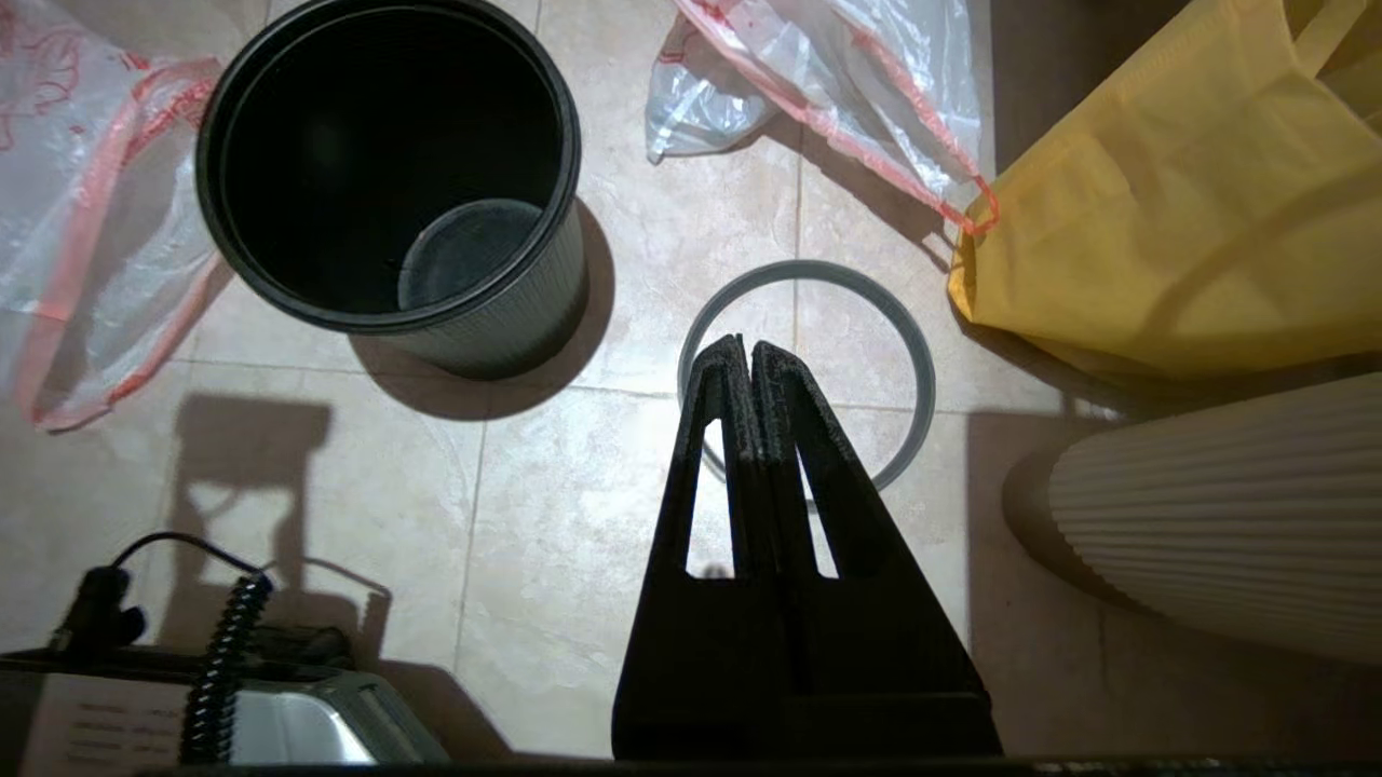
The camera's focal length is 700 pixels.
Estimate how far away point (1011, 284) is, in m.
0.63
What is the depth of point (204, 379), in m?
0.70
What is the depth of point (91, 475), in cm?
67.9
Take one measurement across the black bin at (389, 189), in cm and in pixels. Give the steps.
True size ≈ 24.5 cm
Edge pixels: (197, 189), (576, 189)
Size in pixels = 576 − 197 = 379 px
